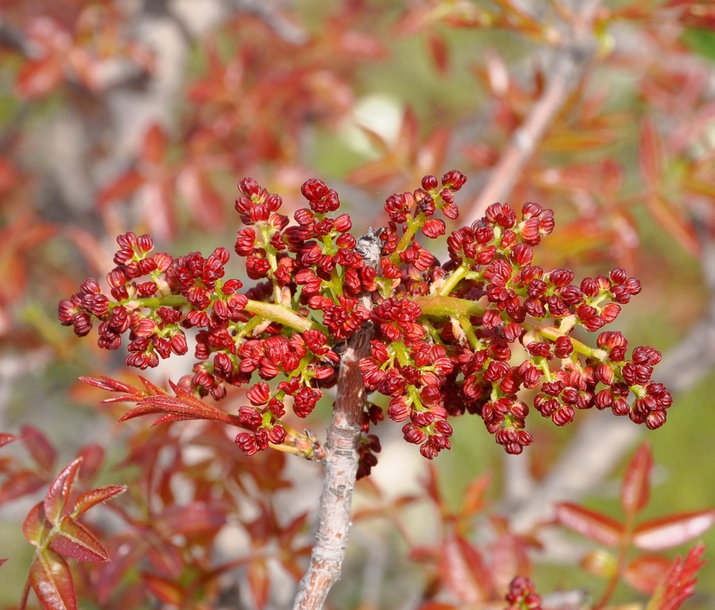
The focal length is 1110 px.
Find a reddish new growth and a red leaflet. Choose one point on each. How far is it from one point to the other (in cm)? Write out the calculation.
Reddish new growth: at (407, 308), depth ≈ 15.3 cm
Red leaflet: at (637, 481), depth ≈ 21.4 cm
Difference across the image ≈ 5.8 cm
Depth difference = 21.4 − 15.3 = 6.1 cm
Distance = √(difference across the image² + depth difference²) = √(5.8² + 6.1²) = 8.4 cm
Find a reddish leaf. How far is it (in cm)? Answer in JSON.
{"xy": [178, 407], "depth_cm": 15.3}
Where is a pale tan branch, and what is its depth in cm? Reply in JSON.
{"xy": [338, 478], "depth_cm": 16.3}
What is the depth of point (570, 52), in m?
0.256
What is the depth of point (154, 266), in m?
0.161
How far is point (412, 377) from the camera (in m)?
0.155
